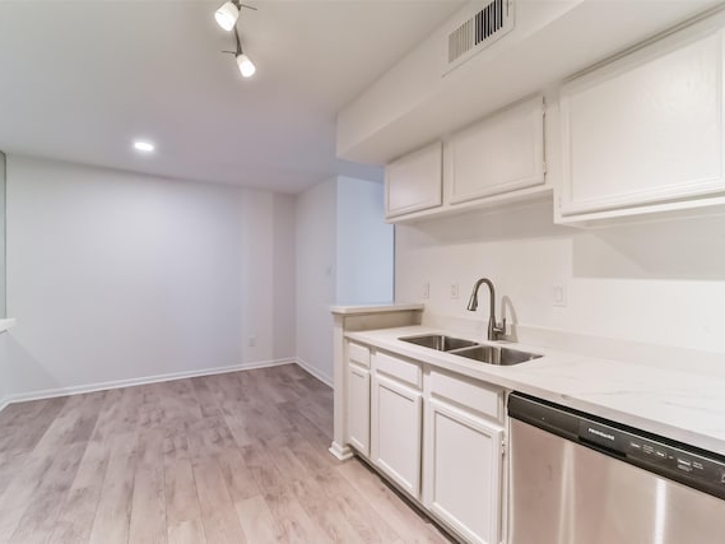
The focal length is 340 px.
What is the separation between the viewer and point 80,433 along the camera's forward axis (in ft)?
8.92

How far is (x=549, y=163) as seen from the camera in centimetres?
160

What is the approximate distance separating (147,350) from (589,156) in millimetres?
4553

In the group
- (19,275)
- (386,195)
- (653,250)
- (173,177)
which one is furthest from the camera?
(173,177)

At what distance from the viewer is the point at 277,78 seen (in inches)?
79.9

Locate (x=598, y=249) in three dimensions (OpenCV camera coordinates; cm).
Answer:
(115, -11, 166)

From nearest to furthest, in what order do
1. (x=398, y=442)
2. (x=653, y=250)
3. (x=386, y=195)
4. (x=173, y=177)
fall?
(x=653, y=250), (x=398, y=442), (x=386, y=195), (x=173, y=177)

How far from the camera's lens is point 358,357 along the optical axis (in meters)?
2.28

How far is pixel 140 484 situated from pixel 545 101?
3.13 metres

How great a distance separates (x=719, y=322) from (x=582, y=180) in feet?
2.44

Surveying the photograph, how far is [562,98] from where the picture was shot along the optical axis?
151cm

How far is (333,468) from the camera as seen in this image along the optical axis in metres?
2.26

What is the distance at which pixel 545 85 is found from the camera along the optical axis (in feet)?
5.18

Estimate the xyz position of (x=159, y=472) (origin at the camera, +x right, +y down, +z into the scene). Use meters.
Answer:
(-1.34, 1.32, 2.21)

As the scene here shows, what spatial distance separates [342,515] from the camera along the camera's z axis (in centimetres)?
182

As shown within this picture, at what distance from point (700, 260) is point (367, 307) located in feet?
5.60

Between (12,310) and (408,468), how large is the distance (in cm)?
408

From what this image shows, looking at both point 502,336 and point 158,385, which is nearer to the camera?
point 502,336

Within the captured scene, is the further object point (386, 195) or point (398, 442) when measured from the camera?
point (386, 195)

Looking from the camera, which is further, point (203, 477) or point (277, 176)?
point (277, 176)

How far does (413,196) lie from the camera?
236cm

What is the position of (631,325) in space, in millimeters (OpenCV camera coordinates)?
(1218, 242, 1538)

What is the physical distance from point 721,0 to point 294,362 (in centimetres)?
485
